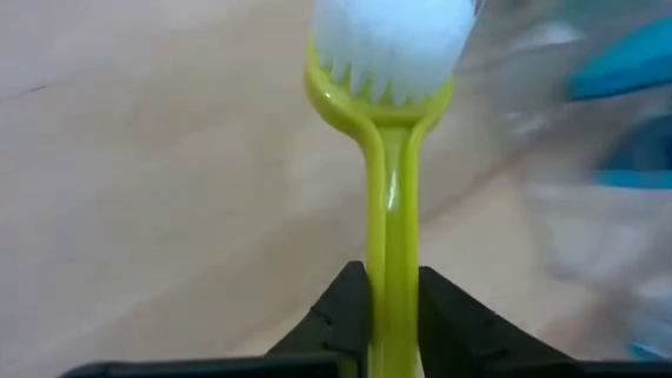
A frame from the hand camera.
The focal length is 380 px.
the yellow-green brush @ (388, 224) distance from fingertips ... 2.5 centimeters
